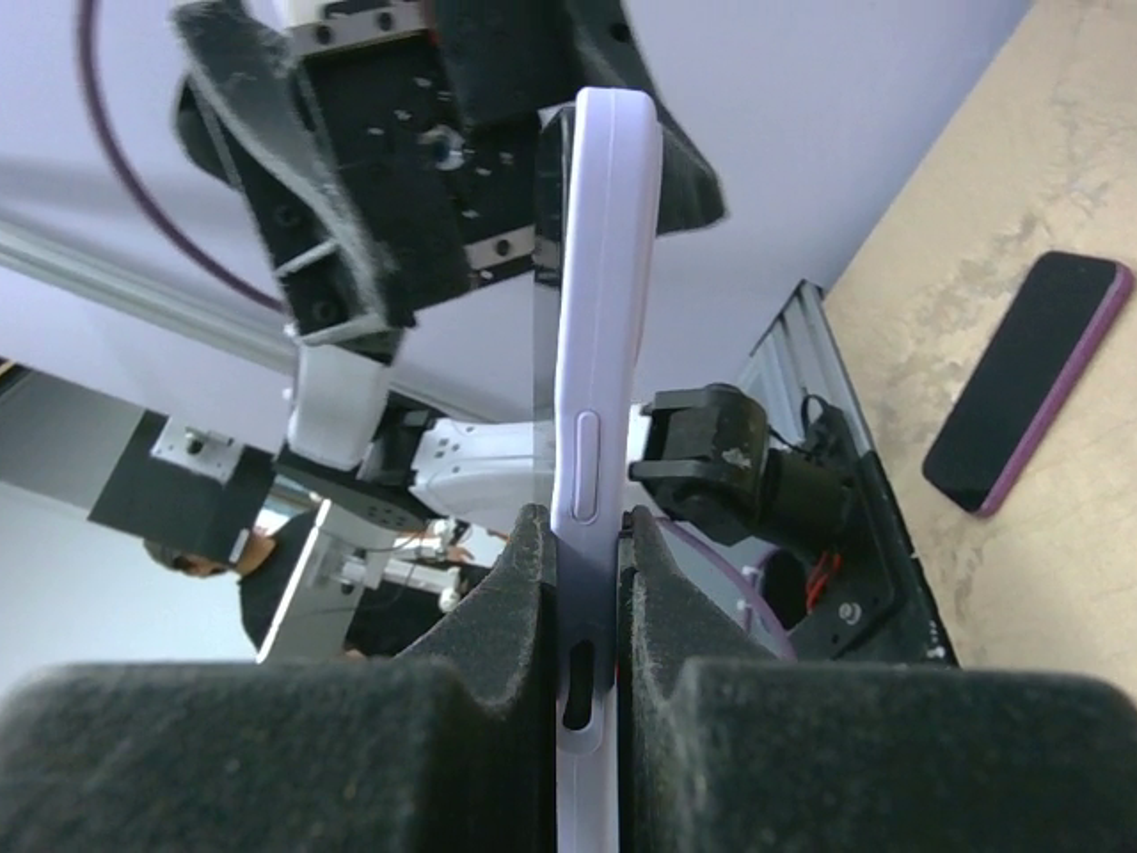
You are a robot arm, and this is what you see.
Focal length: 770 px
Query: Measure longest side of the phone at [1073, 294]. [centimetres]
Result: Approx. 14.5 cm.
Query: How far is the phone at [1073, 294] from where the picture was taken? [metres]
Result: Approx. 0.398 m.
